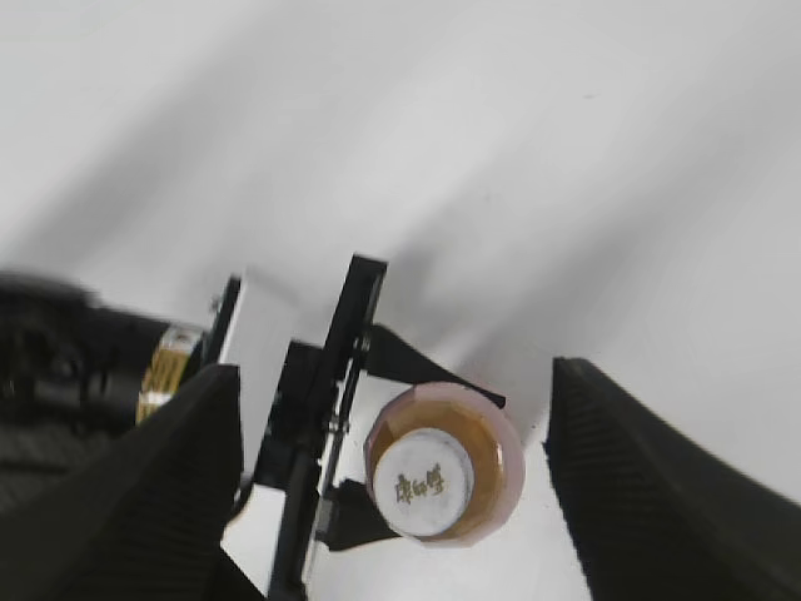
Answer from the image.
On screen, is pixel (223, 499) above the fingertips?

No

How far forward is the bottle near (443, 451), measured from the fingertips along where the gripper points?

4.7 centimeters

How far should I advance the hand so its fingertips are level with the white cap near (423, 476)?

4.3 centimeters

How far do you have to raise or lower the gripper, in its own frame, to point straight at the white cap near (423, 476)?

Down by 5.7 centimeters

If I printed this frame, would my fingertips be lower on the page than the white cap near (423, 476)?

No

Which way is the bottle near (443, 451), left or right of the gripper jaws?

Right

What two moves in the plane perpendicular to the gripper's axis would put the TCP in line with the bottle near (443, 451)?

Right by 1.4 centimeters, down by 5.1 centimeters

